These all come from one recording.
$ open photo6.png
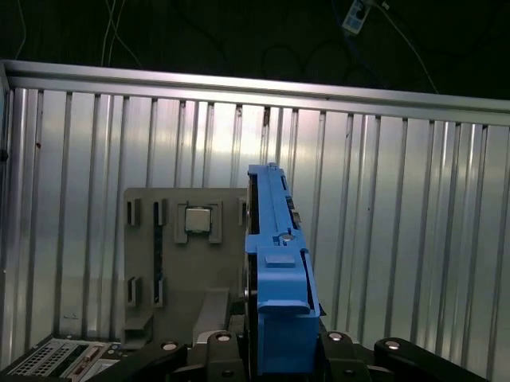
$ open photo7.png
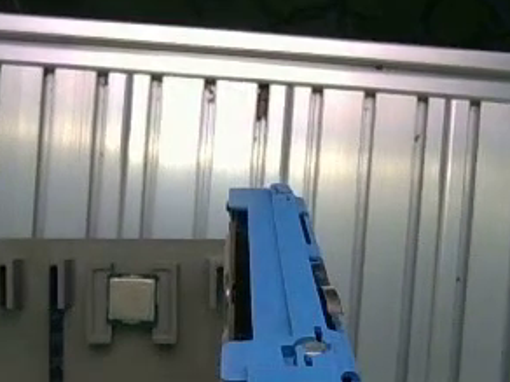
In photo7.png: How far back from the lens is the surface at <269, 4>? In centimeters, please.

138.0 cm

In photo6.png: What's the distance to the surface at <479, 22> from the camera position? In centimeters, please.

130.4 cm

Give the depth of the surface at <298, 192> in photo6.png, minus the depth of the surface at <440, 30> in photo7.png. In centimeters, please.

-94.7 cm

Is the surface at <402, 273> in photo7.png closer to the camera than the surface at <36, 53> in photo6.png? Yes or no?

yes

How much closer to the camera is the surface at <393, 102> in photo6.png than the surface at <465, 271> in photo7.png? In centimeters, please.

7.1 cm

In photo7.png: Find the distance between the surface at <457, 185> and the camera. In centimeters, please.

53.0 cm

